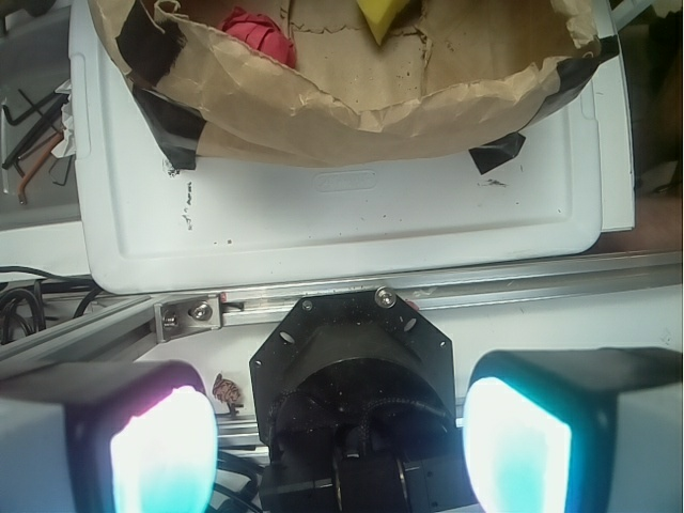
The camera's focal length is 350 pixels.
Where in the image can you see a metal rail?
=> x=428, y=288
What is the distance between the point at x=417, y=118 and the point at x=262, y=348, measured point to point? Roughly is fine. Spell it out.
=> seven inches
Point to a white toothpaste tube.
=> not in view
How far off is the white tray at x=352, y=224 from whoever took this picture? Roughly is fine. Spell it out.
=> ten inches
